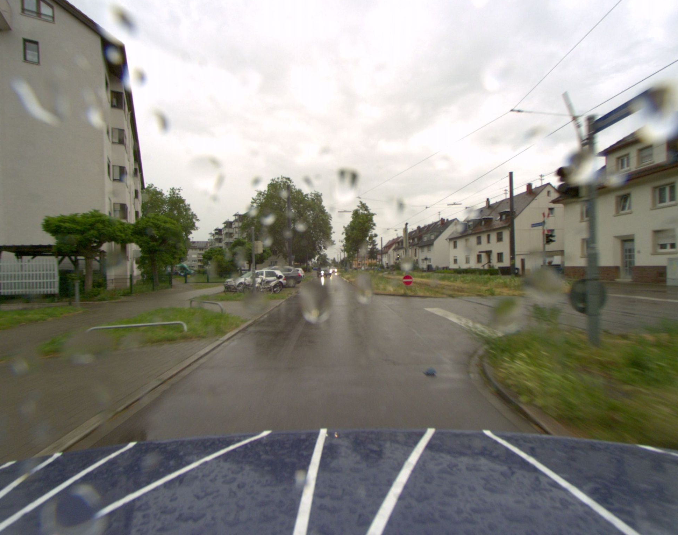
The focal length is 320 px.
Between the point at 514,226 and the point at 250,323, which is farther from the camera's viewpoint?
the point at 514,226

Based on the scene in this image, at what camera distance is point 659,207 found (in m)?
20.6

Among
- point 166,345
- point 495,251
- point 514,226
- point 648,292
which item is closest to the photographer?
point 166,345

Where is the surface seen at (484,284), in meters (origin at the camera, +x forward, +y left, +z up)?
(22.96, -10.16, -1.23)

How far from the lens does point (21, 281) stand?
1355 centimetres

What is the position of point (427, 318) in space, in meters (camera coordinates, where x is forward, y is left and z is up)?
(9.61, -2.59, -1.53)

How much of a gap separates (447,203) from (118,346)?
114 ft

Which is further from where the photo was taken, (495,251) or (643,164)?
(495,251)

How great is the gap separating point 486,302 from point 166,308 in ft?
42.8

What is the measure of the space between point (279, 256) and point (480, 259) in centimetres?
4013

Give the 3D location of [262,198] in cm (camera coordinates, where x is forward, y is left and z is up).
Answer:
(6142, 1504, 1336)

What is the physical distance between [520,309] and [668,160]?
17390mm

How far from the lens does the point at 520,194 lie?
47189 millimetres

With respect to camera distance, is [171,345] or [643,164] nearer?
[171,345]

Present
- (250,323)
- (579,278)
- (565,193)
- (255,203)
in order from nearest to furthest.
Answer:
1. (565,193)
2. (250,323)
3. (579,278)
4. (255,203)

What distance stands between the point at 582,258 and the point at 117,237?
31975 millimetres

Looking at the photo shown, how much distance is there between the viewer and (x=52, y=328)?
8512 millimetres

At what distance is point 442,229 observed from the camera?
72.3 meters

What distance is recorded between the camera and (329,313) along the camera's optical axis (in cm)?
1155

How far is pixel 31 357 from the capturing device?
5325mm

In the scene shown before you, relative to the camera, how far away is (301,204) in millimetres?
63262

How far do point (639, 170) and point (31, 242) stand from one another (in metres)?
37.3

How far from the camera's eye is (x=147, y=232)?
21.0 m
